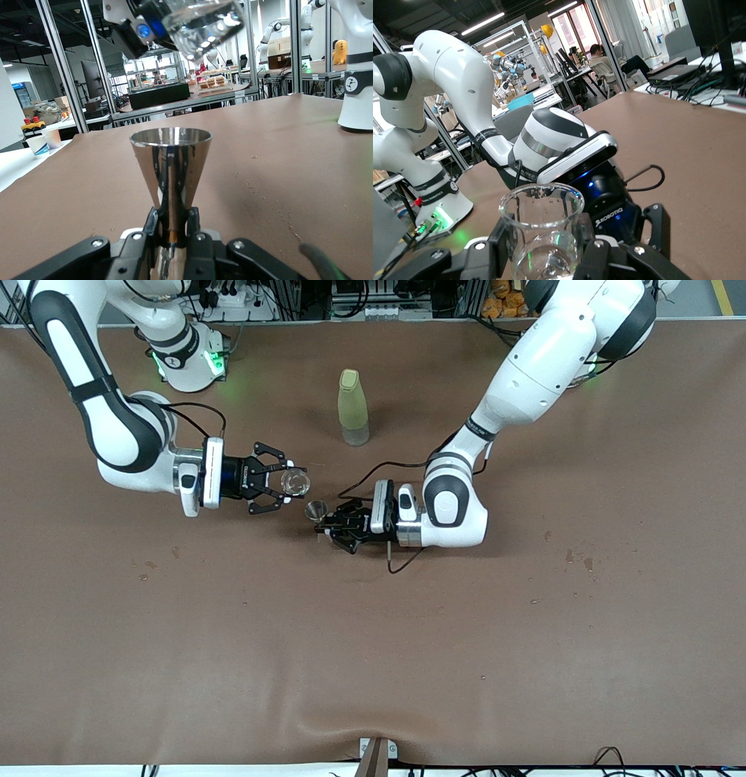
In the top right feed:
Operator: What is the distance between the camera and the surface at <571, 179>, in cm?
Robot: Close to 27 cm.
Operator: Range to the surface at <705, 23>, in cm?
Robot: Looks like 90 cm.
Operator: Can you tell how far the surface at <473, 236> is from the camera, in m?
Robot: I'd estimate 0.69 m.
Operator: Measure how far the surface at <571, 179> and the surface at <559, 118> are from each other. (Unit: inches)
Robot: They're about 4 in apart.
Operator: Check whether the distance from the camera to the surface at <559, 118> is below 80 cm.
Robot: yes
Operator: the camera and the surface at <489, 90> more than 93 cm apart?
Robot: no
